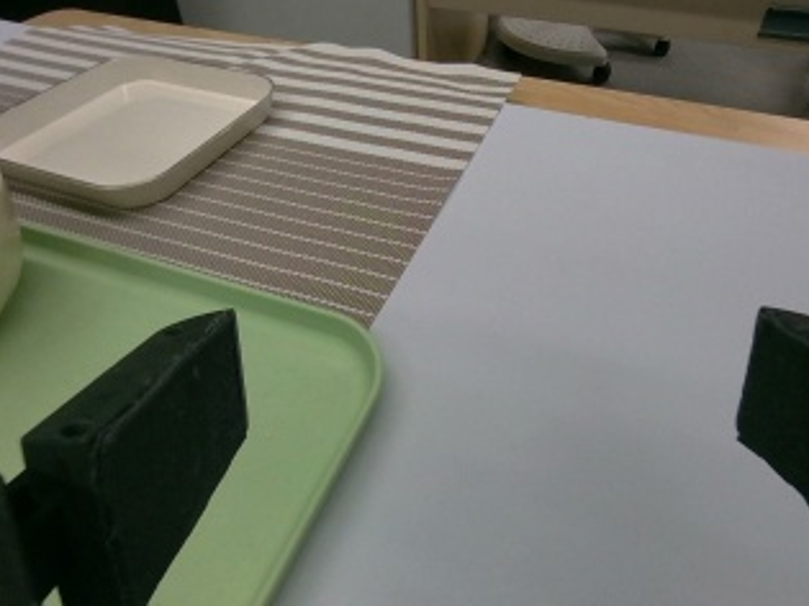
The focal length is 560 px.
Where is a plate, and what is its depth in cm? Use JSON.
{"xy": [121, 132], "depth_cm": 36.7}
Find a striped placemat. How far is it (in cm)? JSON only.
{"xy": [299, 219], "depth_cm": 30.2}
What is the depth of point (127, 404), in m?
0.065
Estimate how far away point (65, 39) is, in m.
0.489
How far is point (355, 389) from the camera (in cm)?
22.1
